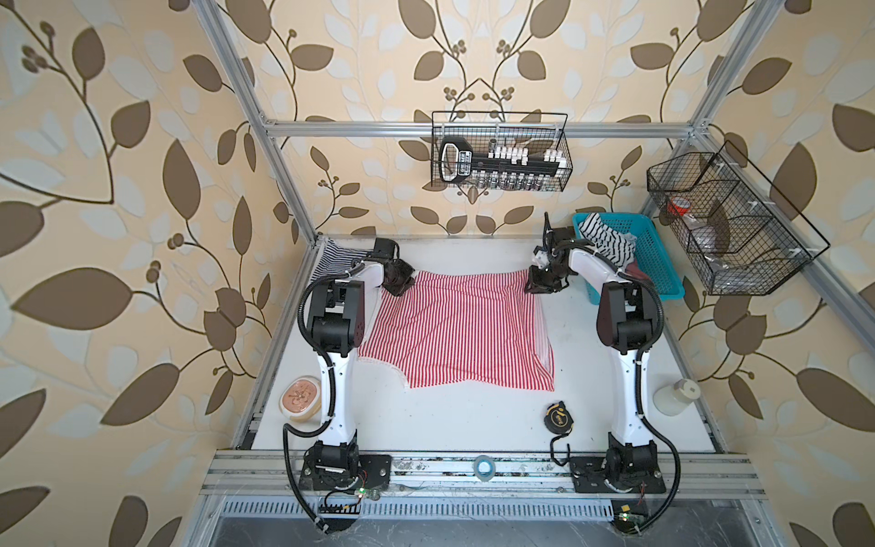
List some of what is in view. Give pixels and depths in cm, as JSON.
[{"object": "red cap plastic bottle", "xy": [698, 226], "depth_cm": 70.7}, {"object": "aluminium front rail", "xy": [696, 473], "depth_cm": 76.7}, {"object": "small tape roll on rail", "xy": [484, 462], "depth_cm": 76.8}]
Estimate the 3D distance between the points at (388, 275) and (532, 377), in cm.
46.2
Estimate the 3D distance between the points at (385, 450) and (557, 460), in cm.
40.0
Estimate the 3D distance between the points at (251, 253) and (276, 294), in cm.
16.0
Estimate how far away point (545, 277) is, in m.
0.945
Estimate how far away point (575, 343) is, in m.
0.969
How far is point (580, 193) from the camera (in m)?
1.121
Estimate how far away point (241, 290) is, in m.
0.871
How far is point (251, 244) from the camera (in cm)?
91.1
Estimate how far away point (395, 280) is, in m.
0.957
